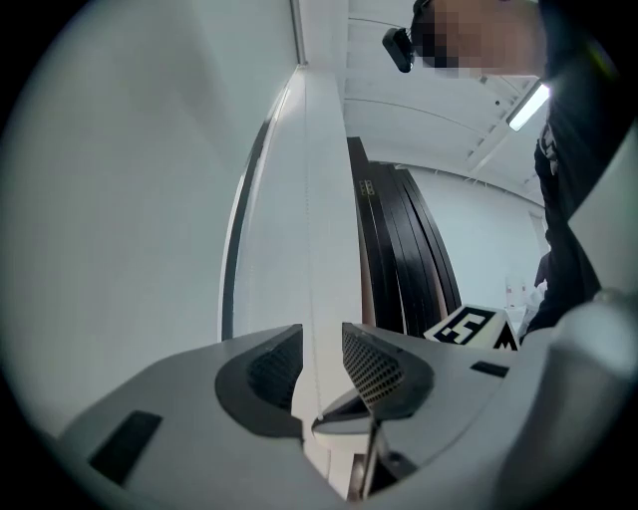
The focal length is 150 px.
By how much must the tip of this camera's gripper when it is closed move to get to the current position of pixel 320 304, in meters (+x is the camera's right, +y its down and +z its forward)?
(-0.008, 0.038, 0.156)

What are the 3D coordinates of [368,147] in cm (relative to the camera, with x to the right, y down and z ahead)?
(55.9, -124.5, 150.1)

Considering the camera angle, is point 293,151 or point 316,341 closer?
point 316,341

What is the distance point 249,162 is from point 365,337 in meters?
0.42

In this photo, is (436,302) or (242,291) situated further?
(436,302)

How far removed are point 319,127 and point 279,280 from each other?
1.564 ft

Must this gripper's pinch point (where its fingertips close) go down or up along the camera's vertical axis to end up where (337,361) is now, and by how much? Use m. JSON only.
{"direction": "down", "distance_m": 0.140}

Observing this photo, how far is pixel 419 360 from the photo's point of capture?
4.8cm

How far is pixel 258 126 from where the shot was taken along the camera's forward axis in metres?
0.35

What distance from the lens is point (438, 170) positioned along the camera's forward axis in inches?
64.22

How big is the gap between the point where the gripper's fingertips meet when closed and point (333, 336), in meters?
0.17

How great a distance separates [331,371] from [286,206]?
344mm

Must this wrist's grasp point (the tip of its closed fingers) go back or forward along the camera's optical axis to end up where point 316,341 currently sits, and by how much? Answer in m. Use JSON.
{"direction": "forward", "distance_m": 0.139}

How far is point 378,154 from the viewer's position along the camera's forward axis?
5.137ft

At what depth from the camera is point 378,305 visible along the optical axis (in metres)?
0.32

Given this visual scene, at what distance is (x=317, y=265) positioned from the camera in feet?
0.94

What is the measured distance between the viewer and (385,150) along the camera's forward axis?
1.50 m

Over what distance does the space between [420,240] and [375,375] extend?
50.5 centimetres

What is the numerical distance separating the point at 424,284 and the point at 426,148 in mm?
1911

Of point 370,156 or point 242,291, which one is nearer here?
point 242,291

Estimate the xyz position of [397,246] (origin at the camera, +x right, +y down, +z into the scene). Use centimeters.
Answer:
(24.4, -2.4, 44.7)

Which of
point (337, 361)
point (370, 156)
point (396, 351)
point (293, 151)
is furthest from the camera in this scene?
point (370, 156)

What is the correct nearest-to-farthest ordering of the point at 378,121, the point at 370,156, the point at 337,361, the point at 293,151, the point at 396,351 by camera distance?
1. the point at 396,351
2. the point at 337,361
3. the point at 293,151
4. the point at 378,121
5. the point at 370,156

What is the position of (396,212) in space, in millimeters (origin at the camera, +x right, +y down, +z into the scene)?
(264, -145, 482)

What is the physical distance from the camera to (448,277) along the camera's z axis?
41.7 centimetres

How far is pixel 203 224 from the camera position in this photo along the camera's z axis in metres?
0.23

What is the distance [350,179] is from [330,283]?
0.25 m
